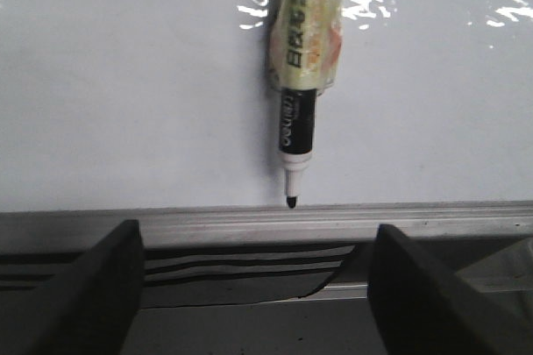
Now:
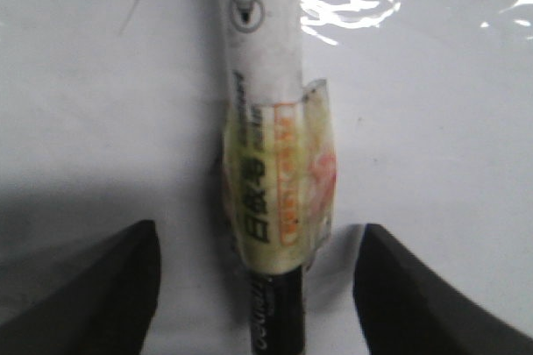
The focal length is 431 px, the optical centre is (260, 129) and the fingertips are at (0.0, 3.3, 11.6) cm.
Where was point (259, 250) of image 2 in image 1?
[294, 73]
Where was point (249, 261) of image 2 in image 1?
[286, 82]
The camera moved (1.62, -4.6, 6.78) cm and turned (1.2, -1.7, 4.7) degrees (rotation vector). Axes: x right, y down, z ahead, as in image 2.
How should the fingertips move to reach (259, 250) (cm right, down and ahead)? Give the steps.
Same point in image 1: (294, 73)
Lens distortion: small
Corrected for the turn = (294, 73) rotated by (-1.2, 1.7, -4.7) degrees = (302, 79)
Disparity in y = 79 - 250 = -171 px
Pixels from centre = 79 - 129 = -50 px
Depth = (focal length · move down - pixels from centre · move ahead) / disparity = (431 · (-4.6) - (-50) · 6.78) / (-171) = (-1982.6 - (-339)) / (-171) = -1643.6 / (-171) = 9.6 cm
Right of the camera = (x - centre x) · depth / focal length = (259 - 260) · 9.6 / 431 = 0.0 cm
Down from the camera = (y - centre y) · depth / focal length = (250 - 129) · 9.6 / 431 = 2.7 cm
Offset = (right, down, depth) - fingertips = (0.0, 2.7, 9.6) - (0.0, 3.3, 11.6) = (0.0, -0.6, -2.0) cm
Would the fingertips close on that exact spot? maybe
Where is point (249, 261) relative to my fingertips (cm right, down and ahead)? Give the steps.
Same point in image 1: (286, 82)
Lens distortion: small
Corrected for the turn = (286, 82) rotated by (-1.2, 1.7, -4.7) degrees = (295, 89)
Disparity in y = 89 - 261 = -172 px
Pixels from centre = 89 - 129 = -40 px
Depth = (focal length · move down - pixels from centre · move ahead) / disparity = (431 · (-4.6) - (-40) · 6.78) / (-172) = (-1982.6 - (-271.2)) / (-172) = -1711.4 / (-172) = 10.0 cm
Right of the camera = (x - centre x) · depth / focal length = (249 - 260) · 10.0 / 431 = -0.3 cm
Down from the camera = (y - centre y) · depth / focal length = (261 - 129) · 10.0 / 431 = 3.1 cm
Offset = (right, down, depth) - fingertips = (-0.3, 3.1, 10.0) - (0.0, 3.3, 11.6) = (-0.3, -0.2, -1.6) cm
Would the fingertips close on that exact spot? yes
